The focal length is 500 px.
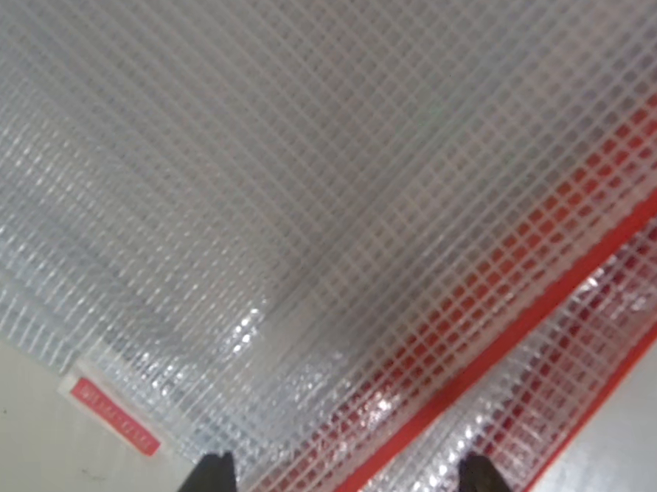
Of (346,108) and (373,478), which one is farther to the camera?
(373,478)

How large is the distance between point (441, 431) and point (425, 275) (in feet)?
0.12

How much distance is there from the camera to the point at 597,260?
98mm

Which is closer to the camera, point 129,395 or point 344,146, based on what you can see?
point 344,146

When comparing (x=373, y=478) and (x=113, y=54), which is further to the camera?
(x=373, y=478)

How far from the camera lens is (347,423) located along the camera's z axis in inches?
4.57

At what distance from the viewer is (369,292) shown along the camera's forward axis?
109 millimetres

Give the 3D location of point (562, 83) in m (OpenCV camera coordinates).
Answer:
(0.045, -0.030, 0.091)

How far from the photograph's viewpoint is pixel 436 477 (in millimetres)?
120

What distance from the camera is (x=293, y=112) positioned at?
100mm

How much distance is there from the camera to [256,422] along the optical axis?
120mm

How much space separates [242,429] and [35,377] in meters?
0.05

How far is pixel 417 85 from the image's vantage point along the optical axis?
9.5cm

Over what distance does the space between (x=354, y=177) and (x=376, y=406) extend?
49 mm

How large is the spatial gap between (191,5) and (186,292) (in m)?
0.06

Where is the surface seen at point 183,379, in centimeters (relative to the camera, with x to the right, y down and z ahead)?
(-3.4, 2.9, 12.0)

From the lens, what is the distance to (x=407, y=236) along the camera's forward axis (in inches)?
4.10

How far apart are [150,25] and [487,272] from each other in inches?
3.30

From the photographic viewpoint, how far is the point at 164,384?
0.12 meters

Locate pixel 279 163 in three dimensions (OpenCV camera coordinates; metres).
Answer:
(-0.010, -0.016, 0.103)

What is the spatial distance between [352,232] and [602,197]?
50mm
